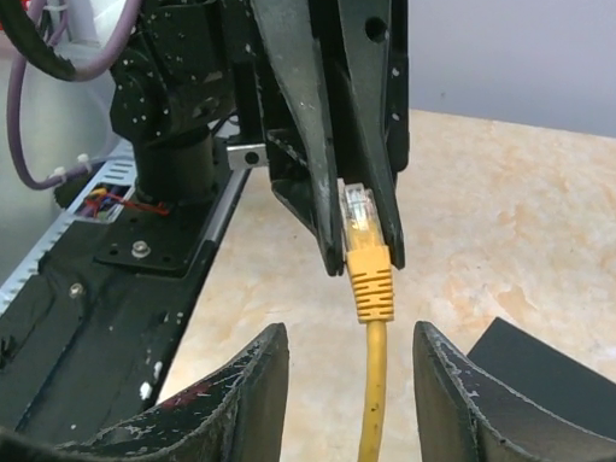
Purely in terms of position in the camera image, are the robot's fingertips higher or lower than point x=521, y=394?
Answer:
higher
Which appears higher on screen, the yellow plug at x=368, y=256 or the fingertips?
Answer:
the yellow plug at x=368, y=256
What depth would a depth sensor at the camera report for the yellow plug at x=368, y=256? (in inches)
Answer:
about 6.1 in
